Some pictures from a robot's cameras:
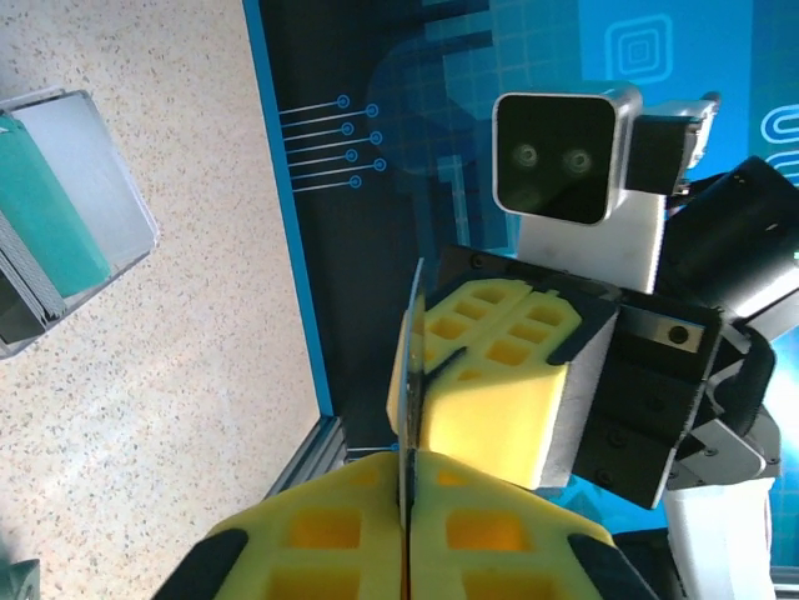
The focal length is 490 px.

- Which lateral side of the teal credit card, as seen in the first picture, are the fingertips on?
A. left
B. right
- B
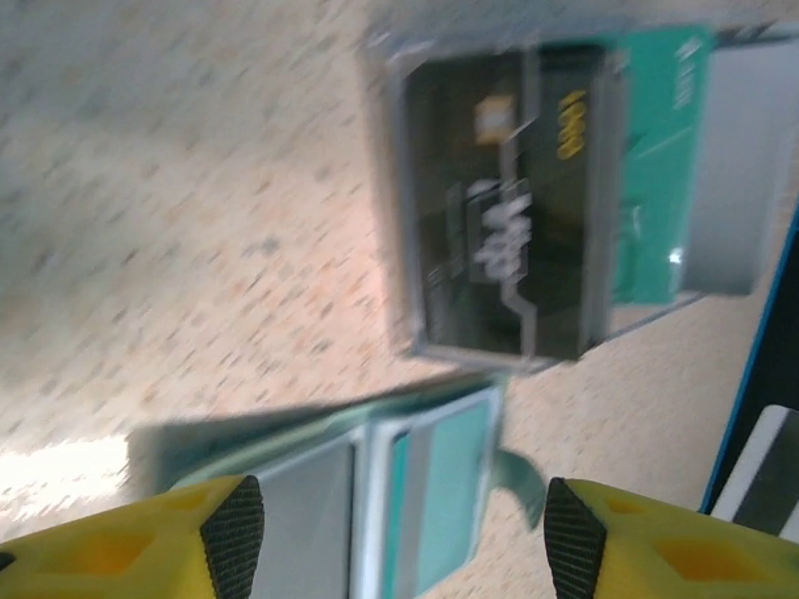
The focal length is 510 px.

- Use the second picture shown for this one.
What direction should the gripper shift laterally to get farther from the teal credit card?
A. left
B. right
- A
